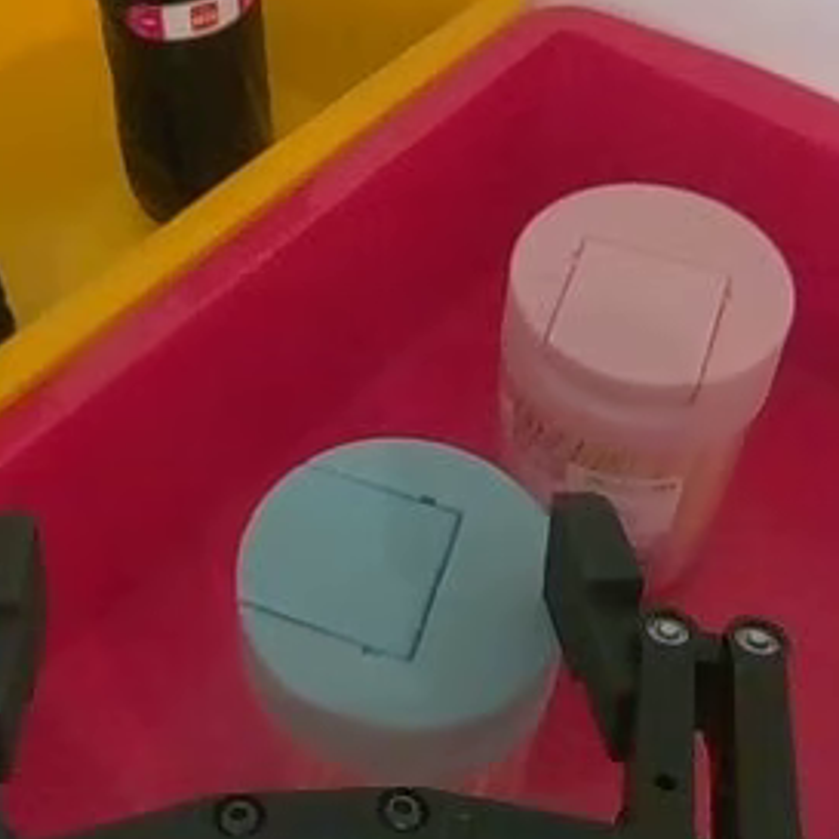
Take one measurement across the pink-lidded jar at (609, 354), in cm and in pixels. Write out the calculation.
Physical size ≈ 4.8 cm
Endpoints: (506, 308), (755, 421)
Size in the image = √((755 - 506)² + (421 - 308)²) = 273 px
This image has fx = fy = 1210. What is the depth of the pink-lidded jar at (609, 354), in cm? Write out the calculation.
Depth = focal length · physical size / size in the image = 1210 · 4.8 / 273 = 21.3 cm
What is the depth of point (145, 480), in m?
0.25
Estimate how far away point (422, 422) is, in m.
0.29
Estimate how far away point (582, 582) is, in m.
0.15
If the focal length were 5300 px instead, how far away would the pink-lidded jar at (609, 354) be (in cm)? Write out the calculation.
Depth = focal length · physical size / size in the image = 5300 · 4.8 / 273 = 93.2 cm
